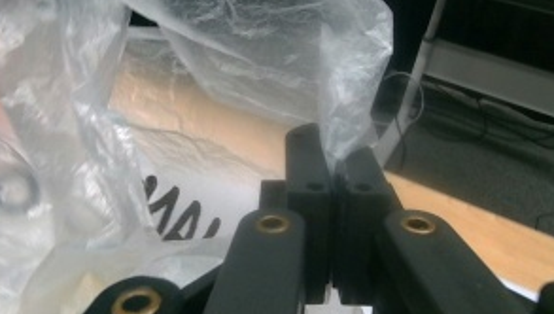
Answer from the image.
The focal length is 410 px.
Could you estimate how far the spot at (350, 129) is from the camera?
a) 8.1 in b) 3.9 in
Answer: b
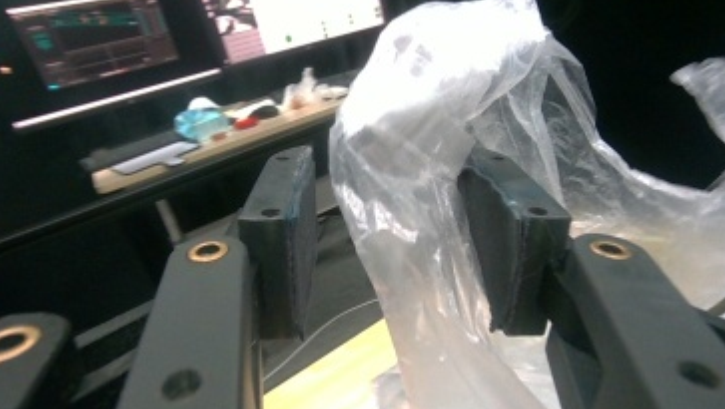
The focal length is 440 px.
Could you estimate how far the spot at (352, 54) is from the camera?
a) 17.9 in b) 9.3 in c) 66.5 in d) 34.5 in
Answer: c
